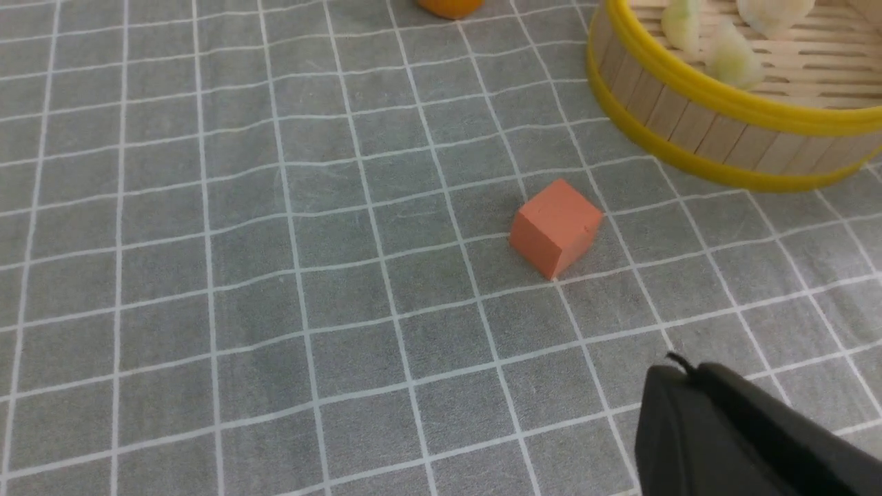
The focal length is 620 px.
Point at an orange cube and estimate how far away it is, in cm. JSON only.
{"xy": [555, 226], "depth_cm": 33.6}
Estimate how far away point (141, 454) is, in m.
0.291
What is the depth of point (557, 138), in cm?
41.8
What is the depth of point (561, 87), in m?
0.445
